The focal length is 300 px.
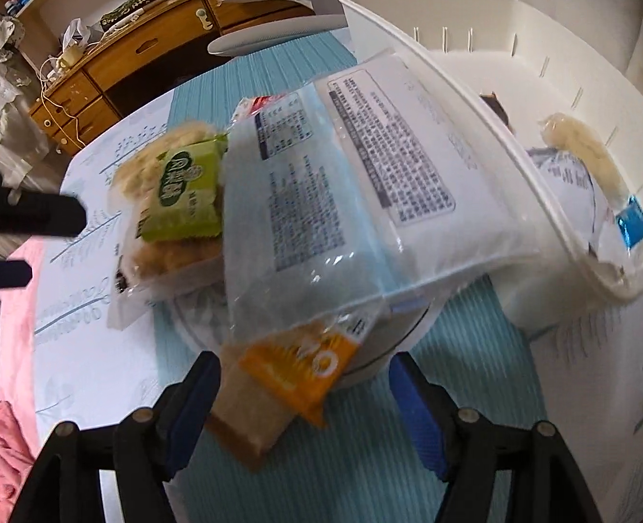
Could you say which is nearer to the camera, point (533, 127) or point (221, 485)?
point (221, 485)

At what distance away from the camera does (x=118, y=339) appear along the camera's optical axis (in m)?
0.192

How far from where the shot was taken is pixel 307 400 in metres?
0.126

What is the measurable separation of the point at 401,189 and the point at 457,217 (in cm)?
2.7

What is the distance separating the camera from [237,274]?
138mm

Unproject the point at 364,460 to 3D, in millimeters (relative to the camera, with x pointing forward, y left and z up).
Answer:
(138, -26, -112)

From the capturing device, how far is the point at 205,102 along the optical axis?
30.0cm

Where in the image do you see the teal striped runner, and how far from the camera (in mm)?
[352, 476], 135 mm

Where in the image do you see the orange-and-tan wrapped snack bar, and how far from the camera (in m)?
(274,389), 0.131 m

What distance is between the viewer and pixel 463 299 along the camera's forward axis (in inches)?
6.55

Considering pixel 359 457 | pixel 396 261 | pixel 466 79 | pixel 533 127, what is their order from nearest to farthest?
pixel 396 261 < pixel 359 457 < pixel 533 127 < pixel 466 79

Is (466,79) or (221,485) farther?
(466,79)

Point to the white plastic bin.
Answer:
[557, 207]

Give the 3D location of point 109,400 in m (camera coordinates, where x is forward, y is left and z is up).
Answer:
(0.172, 0.170, -0.110)

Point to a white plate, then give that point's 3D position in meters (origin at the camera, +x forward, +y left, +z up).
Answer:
[379,355], at (0.162, -0.034, -0.054)

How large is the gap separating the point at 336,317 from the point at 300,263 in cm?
2.8

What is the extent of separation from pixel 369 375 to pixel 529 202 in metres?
0.123

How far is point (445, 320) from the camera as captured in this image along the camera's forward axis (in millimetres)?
164

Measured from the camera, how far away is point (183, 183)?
15.9 cm

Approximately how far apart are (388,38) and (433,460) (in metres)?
0.238

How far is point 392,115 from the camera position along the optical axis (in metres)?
0.138
